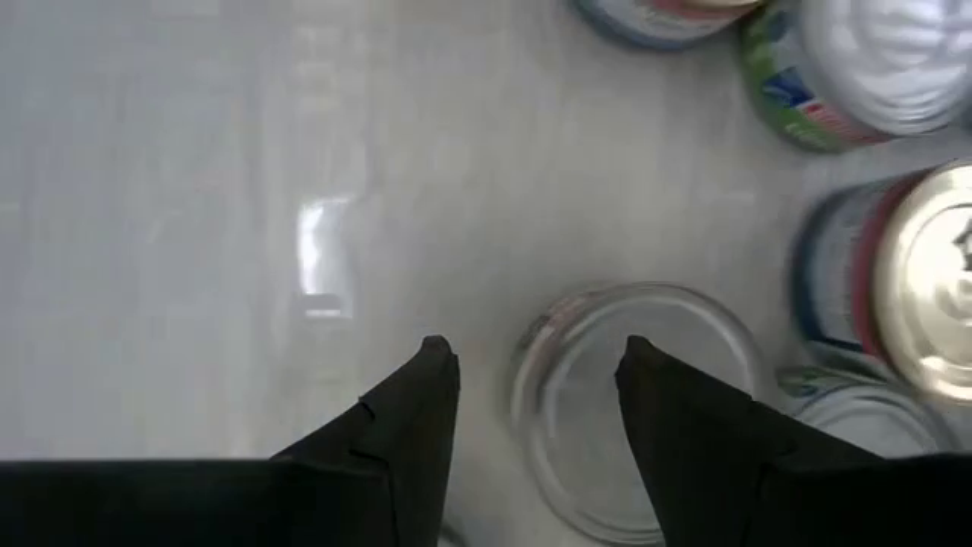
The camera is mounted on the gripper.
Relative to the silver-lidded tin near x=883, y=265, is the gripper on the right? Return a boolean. false
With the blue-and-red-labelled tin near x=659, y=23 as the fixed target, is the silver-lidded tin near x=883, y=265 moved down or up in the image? up
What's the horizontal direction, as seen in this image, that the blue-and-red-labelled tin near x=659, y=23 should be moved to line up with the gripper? left
